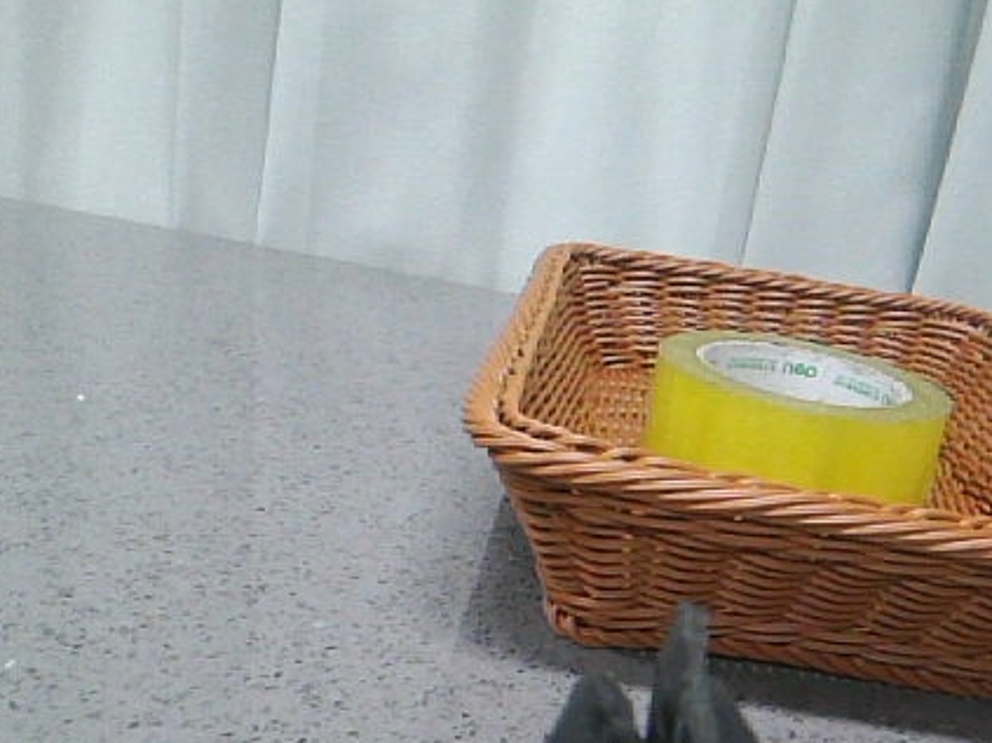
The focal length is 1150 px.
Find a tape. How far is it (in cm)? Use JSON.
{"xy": [777, 409], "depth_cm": 38.3}
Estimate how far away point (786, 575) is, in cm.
31.0
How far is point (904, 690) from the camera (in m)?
0.35
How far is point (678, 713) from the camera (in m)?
0.10
